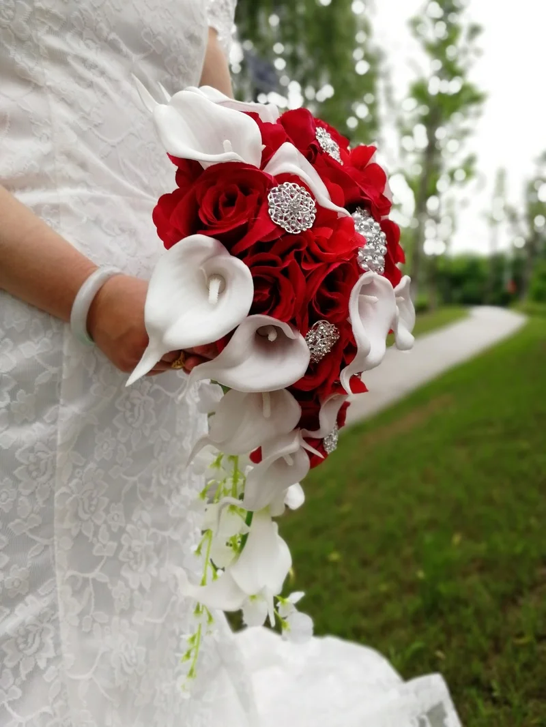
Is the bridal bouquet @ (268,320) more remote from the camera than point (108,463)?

No

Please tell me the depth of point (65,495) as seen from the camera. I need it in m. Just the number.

0.842

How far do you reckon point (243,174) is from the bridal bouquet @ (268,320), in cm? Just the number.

12.2

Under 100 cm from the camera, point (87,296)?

Yes

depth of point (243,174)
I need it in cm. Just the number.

71.9

